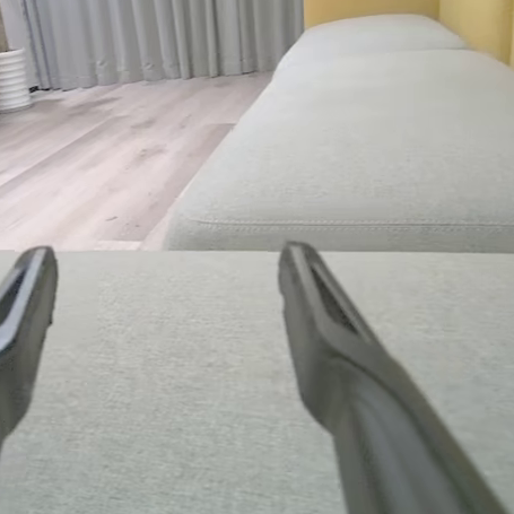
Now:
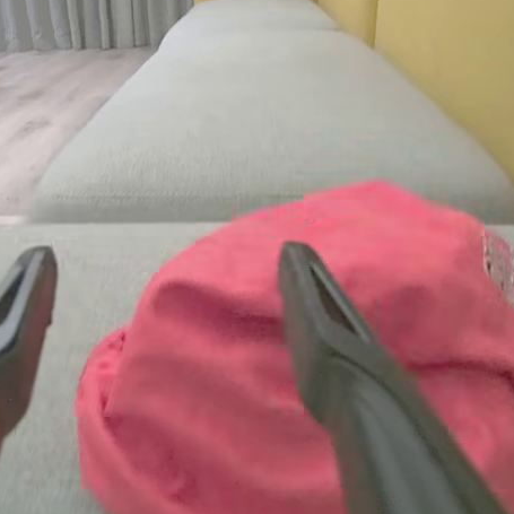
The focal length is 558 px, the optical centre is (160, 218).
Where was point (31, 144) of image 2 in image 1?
[146, 171]
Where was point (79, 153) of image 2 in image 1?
[215, 180]
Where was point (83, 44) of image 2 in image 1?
[190, 73]
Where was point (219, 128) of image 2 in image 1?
[357, 154]
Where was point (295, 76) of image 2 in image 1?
[430, 99]
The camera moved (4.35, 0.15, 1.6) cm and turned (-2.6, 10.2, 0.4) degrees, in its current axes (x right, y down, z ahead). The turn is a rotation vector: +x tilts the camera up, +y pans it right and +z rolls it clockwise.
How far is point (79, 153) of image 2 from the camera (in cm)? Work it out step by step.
In image 1: (215, 180)
Lens distortion: small
With the camera's turn undone = (215, 180) rotated by (2.6, -10.2, -0.4) degrees = (115, 154)
Parallax in x = 115 - 79 = 36 px
Pixels from centre = 115 - 160 = -45 px
Depth = (focal length * move right - pixels from centre * move ahead) / parallax = (558 * 4.35 - (-45) * 1.6) / 36 = (2427.3 - (-72)) / 36 = 2499.3 / 36 = 69.4 cm
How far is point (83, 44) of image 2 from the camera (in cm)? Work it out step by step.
In image 1: (190, 73)
Lens distortion: small
With the camera's turn undone = (190, 73) rotated by (2.6, -10.2, -0.4) degrees = (89, 45)
Parallax in x = 89 - 83 = 6 px, too small to triangulate
Depth ≈ 366.5 cm
